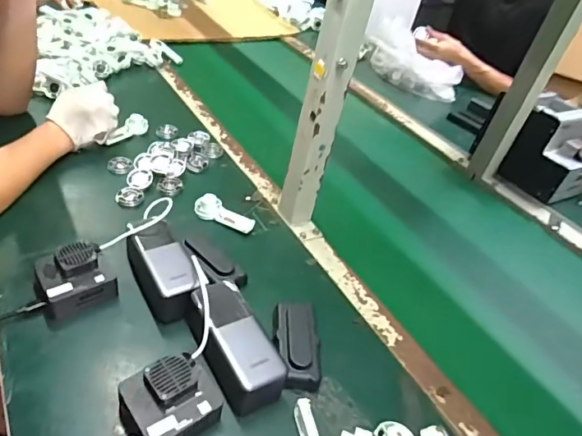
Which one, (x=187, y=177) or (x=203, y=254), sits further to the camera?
(x=187, y=177)

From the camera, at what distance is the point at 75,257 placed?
20.22 inches

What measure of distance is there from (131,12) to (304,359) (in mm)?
1149

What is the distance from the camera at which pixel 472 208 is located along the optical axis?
945 mm

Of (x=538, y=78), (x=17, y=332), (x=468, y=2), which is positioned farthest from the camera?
(x=468, y=2)

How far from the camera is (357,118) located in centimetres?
112.3

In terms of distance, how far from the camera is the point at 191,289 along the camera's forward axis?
505mm

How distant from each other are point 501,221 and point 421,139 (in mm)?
245

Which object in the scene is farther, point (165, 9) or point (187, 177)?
point (165, 9)

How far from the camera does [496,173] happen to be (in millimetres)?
938

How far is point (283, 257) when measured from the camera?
0.644 m

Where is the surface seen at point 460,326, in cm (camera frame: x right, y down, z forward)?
(22.8, 14.7, 65.9)

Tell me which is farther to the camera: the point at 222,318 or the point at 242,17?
the point at 242,17

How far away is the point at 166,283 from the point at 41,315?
14.5 centimetres

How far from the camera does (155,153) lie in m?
0.726

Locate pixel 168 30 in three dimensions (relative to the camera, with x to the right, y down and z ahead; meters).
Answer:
(-0.337, -0.513, 1.230)

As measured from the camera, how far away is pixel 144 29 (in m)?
1.216

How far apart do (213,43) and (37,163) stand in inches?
28.92

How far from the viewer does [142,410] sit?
413 millimetres

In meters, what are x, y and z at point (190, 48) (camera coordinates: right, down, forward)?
(-0.265, -0.445, 1.186)

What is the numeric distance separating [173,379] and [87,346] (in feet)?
0.434

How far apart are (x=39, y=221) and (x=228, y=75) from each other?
0.681m

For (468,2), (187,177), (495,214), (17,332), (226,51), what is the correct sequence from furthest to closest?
1. (468,2)
2. (226,51)
3. (495,214)
4. (187,177)
5. (17,332)
